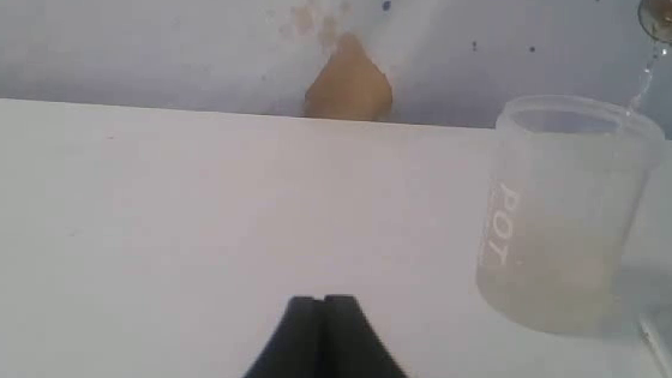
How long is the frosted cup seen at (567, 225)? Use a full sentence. At full length, the frosted cup seen at (567, 225) measures close to 153 mm.
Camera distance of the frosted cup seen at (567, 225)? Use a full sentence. The image puts the frosted cup seen at (567, 225) at a depth of 357 mm.
